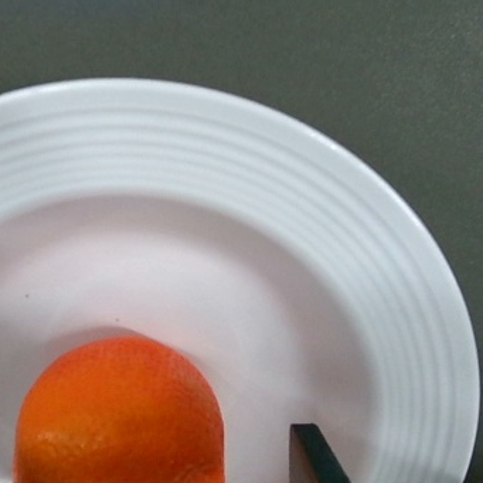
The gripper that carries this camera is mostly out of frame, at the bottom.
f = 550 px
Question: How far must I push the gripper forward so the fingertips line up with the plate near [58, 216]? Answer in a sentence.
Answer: The along-axis distance from the fingertips to the plate near [58, 216] works out to 1.6 centimetres.

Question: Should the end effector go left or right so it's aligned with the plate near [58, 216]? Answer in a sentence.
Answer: Aligning the TCP with the plate near [58, 216] requires a shift to the left.

